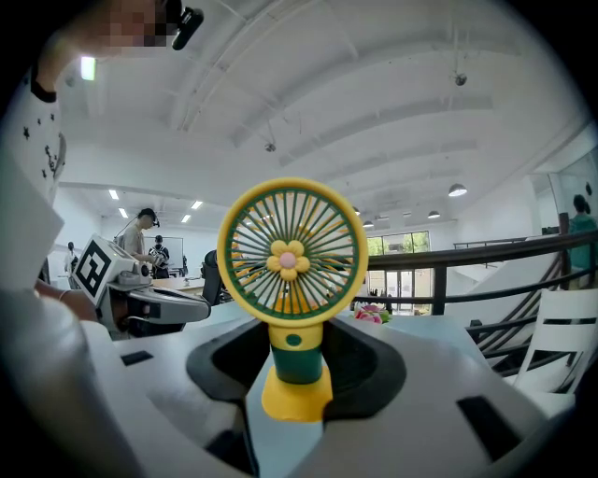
From where the picture was taken, point (191, 166) is about 191 cm away.
Measured in 3D, the distance from point (404, 158) to point (191, 166) is 490 cm.
The camera sees point (281, 342) at a depth of 8 cm.
The camera's distance to point (404, 158) comes out to 292 cm.
